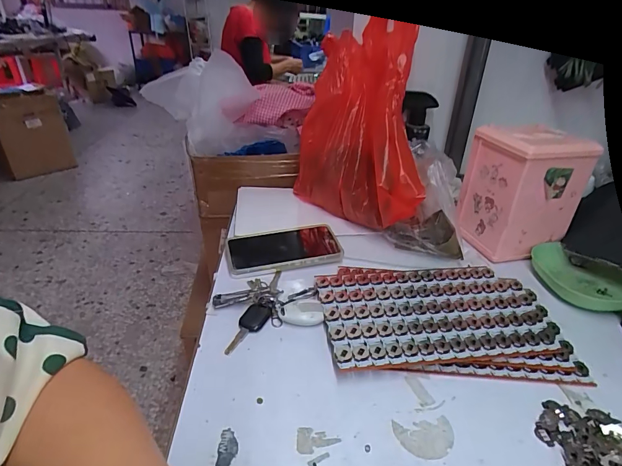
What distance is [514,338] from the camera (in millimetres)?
421

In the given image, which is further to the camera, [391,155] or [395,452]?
[391,155]

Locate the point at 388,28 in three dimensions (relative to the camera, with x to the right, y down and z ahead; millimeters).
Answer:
(122, -320, 593)

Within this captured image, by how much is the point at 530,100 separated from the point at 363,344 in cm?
54.4

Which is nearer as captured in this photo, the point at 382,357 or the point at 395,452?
the point at 395,452

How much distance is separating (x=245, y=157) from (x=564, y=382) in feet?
2.023

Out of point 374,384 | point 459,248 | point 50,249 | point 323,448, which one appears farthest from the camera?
point 50,249

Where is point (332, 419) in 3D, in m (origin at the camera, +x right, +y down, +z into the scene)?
(0.020, 0.172, 0.348)

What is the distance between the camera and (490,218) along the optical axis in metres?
0.572

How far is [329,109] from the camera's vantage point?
0.571 metres

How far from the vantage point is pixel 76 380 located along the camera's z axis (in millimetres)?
268

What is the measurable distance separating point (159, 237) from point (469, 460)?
1.962 meters

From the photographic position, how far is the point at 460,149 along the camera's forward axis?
27.77 inches

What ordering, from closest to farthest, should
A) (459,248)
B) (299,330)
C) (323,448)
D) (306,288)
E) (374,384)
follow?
(323,448) < (374,384) < (299,330) < (306,288) < (459,248)

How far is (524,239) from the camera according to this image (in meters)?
0.566

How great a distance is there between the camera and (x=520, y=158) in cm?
49.4

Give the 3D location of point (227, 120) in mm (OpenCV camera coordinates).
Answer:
(-184, -249, 837)

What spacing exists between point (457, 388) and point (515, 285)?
20.4 centimetres

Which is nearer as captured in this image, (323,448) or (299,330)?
(323,448)

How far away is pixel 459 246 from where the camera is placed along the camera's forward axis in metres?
0.549

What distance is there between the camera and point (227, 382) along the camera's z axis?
0.376 m

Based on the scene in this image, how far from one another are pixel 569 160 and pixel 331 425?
0.456 metres

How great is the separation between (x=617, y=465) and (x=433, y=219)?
31.3 cm
